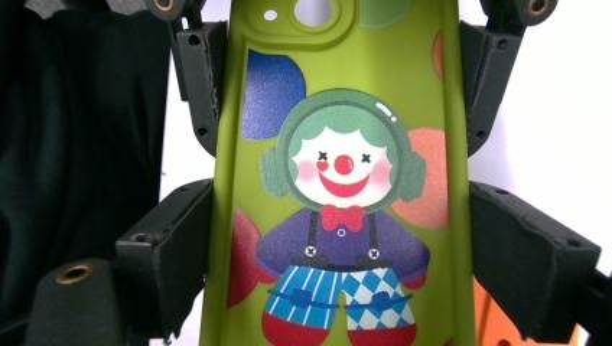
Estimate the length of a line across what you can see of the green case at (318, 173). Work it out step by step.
Actual size ≈ 6.7 cm
Edge pixels: (215, 173), (466, 173)
Size in the image = 466 − 215 = 251 px
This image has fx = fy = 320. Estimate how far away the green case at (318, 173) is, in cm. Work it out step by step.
Distance = focal length × actual size ÷ size in the image = 320 × 6.7 ÷ 251 = 8.5 cm
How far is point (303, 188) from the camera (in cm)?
8.4
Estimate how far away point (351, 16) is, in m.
0.089
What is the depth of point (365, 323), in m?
0.079
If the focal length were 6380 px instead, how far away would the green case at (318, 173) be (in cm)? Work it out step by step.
Distance = focal length × actual size ÷ size in the image = 6380 × 6.7 ÷ 251 = 170.3 cm
